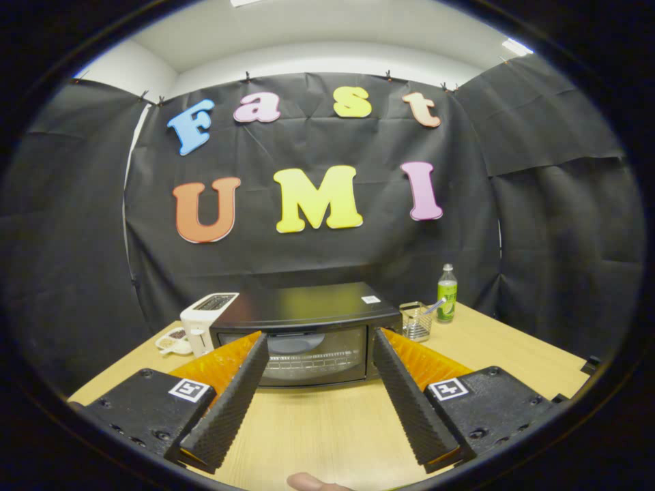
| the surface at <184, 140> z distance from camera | 84.0 centimeters |
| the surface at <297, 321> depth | 33.7 centimeters |
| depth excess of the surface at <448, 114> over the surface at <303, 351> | 62.0 centimeters |
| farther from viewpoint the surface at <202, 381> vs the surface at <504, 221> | The surface at <504, 221> |
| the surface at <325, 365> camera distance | 34.5 centimeters |
